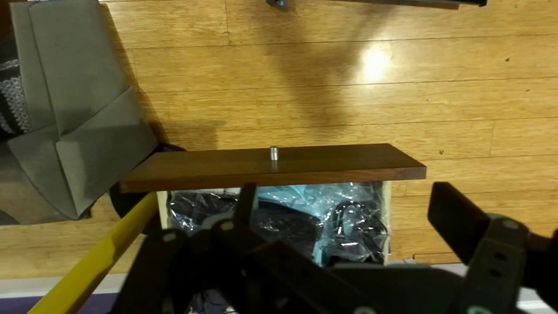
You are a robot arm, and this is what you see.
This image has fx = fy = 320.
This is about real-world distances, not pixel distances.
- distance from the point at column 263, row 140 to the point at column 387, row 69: 47.8 centimeters
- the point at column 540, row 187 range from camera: 119.8 centimeters
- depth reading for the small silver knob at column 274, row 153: 41.6 centimeters
